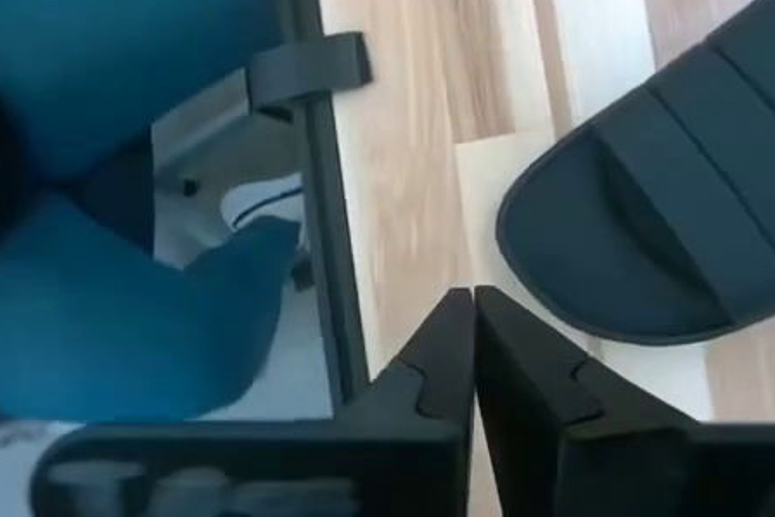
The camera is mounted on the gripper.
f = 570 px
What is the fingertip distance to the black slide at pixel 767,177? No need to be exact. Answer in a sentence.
The gap between the jaw tips and the black slide at pixel 767,177 is about 4 inches.
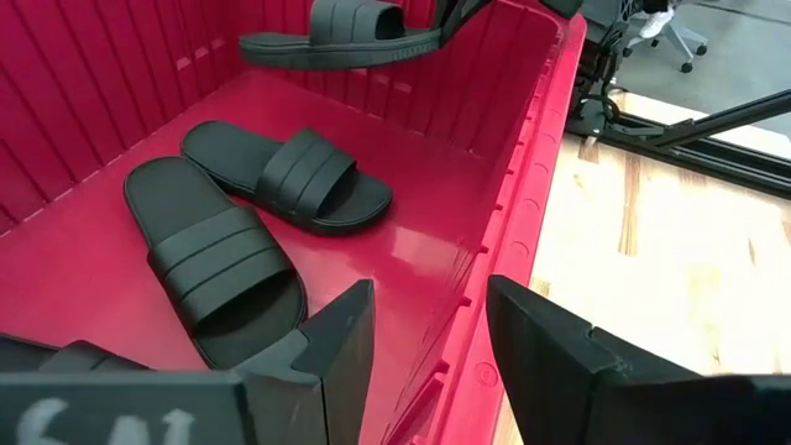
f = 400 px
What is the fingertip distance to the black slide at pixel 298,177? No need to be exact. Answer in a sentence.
The gap between the jaw tips and the black slide at pixel 298,177 is about 12 inches.
